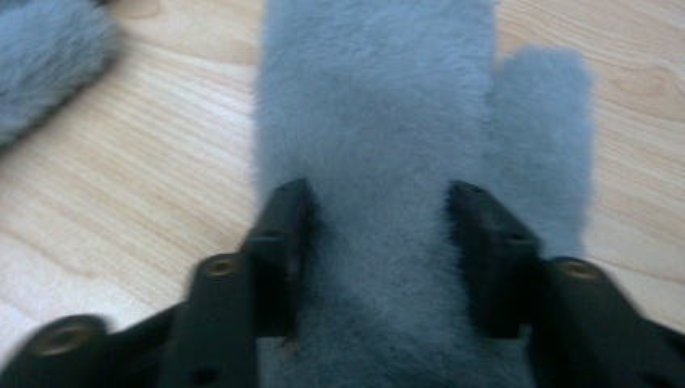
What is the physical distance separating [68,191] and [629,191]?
0.632 feet

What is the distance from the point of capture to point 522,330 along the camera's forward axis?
74mm

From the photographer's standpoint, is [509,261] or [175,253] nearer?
[509,261]

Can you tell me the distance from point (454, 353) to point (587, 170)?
2.99 inches

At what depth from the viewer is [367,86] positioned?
0.111 m

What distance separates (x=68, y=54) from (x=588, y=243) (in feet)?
0.591

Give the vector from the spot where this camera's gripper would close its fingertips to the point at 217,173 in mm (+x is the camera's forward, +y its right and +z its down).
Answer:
(7, -51, -13)

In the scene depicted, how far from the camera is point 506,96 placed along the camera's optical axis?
0.375ft

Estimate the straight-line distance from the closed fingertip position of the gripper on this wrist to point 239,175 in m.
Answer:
0.045

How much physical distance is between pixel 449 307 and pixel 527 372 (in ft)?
0.074

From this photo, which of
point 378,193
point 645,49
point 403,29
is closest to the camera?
point 378,193

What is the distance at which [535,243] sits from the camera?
0.068m

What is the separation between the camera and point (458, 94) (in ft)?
0.366

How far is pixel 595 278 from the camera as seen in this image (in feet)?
0.205

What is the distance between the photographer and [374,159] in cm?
10.0

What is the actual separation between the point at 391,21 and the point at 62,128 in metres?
0.124

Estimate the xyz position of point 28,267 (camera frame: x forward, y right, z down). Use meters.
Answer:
(0.106, -0.095, 0.022)

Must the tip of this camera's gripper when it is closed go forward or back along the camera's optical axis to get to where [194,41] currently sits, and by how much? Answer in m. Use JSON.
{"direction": "forward", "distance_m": 0.025}

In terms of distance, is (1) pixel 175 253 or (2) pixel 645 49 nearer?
(1) pixel 175 253

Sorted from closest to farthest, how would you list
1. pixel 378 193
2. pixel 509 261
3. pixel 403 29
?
pixel 509 261 → pixel 378 193 → pixel 403 29

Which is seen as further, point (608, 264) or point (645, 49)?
point (645, 49)

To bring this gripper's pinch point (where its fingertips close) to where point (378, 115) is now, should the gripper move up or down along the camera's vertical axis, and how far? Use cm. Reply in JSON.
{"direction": "up", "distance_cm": 3.0}

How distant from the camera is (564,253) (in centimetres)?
9.5

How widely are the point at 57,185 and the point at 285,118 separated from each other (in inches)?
3.15

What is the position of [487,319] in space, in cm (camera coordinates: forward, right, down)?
(7.5, 3.1, 2.7)

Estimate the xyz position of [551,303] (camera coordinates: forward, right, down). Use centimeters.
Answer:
(6.1, 3.7, 1.9)

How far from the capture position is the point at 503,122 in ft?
0.358
